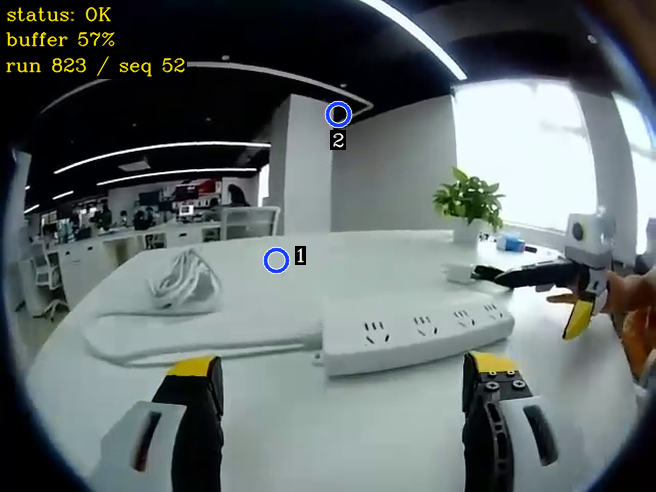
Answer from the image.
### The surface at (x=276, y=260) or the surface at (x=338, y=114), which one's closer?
The surface at (x=276, y=260)

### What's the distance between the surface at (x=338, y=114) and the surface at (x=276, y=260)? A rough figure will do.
354 centimetres

